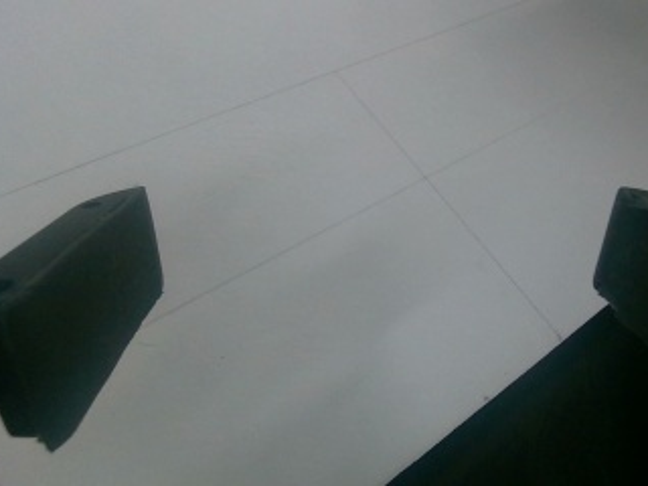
- Depth reading at pixel (x=130, y=35)? Roughly is fine.
- 0.27m
- What's the additional depth of pixel (x=167, y=23) compared with pixel (x=335, y=456)? Roughly is fine.
- 0.11m
- Depth reading at pixel (x=466, y=205)? Roughly is fine.
- 0.24m
- Estimate depth: pixel (x=294, y=280). Roughly is fine.
- 0.21m
